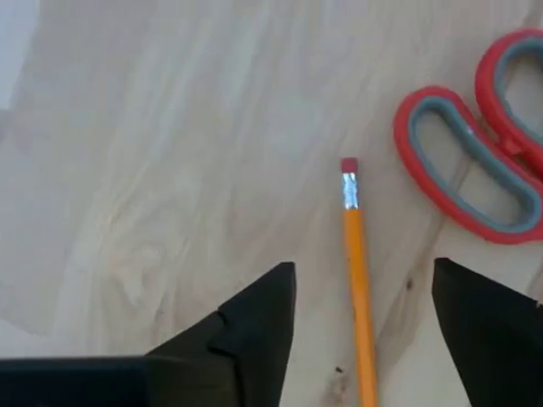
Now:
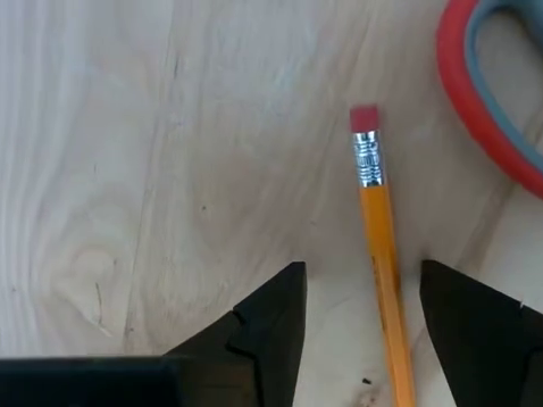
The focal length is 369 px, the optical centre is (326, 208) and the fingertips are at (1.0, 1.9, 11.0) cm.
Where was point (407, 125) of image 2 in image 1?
[376, 173]
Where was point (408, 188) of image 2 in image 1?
[375, 213]
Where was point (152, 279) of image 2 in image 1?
[187, 272]
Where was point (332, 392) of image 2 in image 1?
[309, 381]
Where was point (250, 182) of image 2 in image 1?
[271, 203]
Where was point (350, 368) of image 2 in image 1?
[326, 358]
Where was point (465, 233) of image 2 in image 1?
[414, 247]
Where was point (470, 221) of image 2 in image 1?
[418, 239]
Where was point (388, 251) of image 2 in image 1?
[360, 255]
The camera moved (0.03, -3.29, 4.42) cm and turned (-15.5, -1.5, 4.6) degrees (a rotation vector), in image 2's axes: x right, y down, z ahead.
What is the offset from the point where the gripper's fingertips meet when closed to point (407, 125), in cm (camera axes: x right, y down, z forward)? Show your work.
Same point in image 1: (376, 173)
Lens distortion: small
Without the rotation = (376, 173) rotated by (15.5, 1.5, -4.6) degrees = (382, 62)
Disparity in y = 62 - 125 = -63 px
Pixels from centre = 62 - 208 = -146 px
Depth = (focal length * move down - pixels from centre * move ahead) / disparity = (369 * (-3.29) - (-146) * 4.42) / (-63) = (-1214.01 - (-645.32)) / (-63) = -568.69 / (-63) = 9.0 cm
Right of the camera = (x - centre x) * depth / focal length = (407 - 326) * 9.0 / 369 = 2.0 cm
Down from the camera = (y - centre y) * depth / focal length = (125 - 208) * 9.0 / 369 = -2.0 cm
Offset = (right, down, depth) - fingertips = (2.0, -2.0, 9.0) - (1.0, 1.9, 11.0) = (1.0, -3.9, -2.0) cm
Would closing now pinch that exact spot? no
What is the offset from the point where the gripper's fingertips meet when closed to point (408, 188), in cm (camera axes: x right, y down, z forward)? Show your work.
Same point in image 1: (375, 213)
Lens distortion: small
Without the rotation = (375, 213) rotated by (15.5, 1.5, -4.6) degrees = (383, 106)
Disparity in y = 106 - 188 = -82 px
Pixels from centre = 106 - 208 = -102 px
Depth = (focal length * move down - pixels from centre * move ahead) / disparity = (369 * (-3.29) - (-102) * 4.42) / (-82) = (-1214.01 - (-450.84)) / (-82) = -763.17 / (-82) = 9.3 cm
Right of the camera = (x - centre x) * depth / focal length = (408 - 326) * 9.3 / 369 = 2.1 cm
Down from the camera = (y - centre y) * depth / focal length = (188 - 208) * 9.3 / 369 = -0.5 cm
Offset = (right, down, depth) - fingertips = (2.1, -0.5, 9.3) - (1.0, 1.9, 11.0) = (1.1, -2.4, -1.7) cm
Would closing now pinch that exact spot? no
